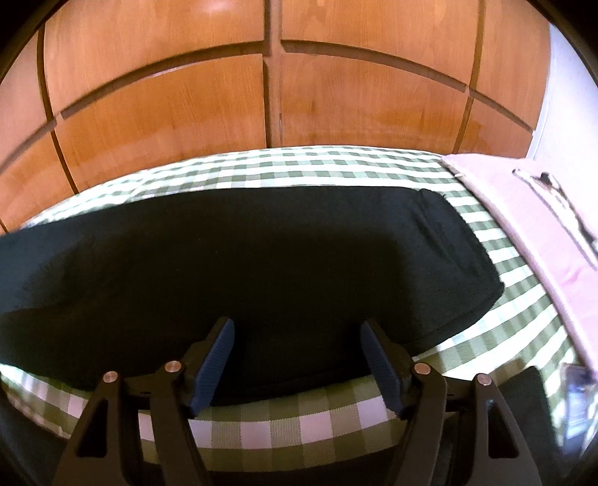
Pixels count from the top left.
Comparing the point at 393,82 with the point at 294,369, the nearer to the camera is the point at 294,369.
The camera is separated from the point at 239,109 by 28.7 cm.
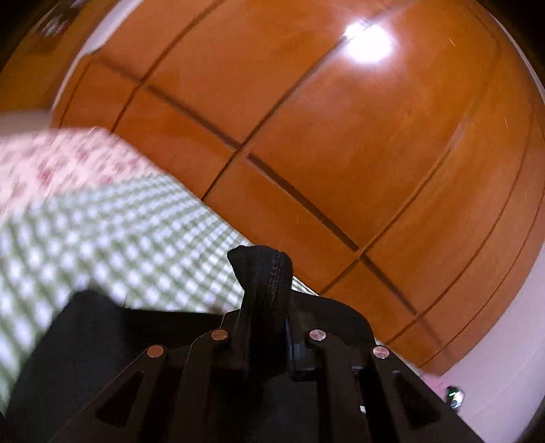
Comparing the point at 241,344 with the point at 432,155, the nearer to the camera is the point at 241,344.
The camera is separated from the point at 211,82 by 36.5 cm.
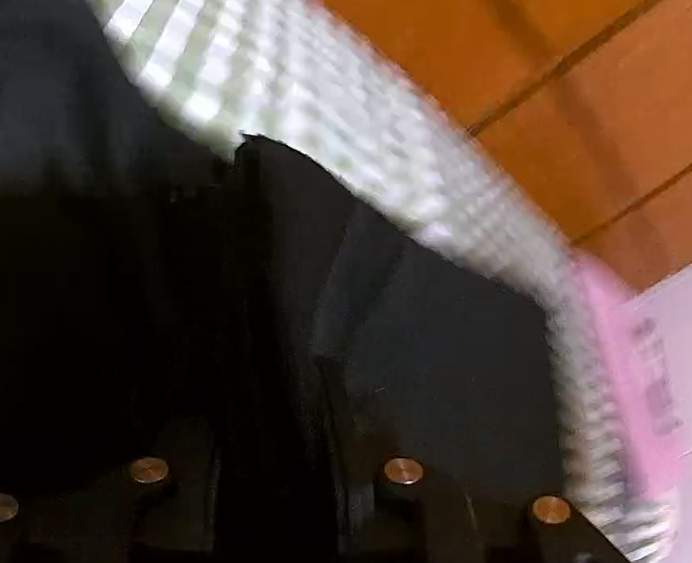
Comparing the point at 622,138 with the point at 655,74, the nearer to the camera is the point at 655,74.
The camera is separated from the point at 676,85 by 54.5 cm.
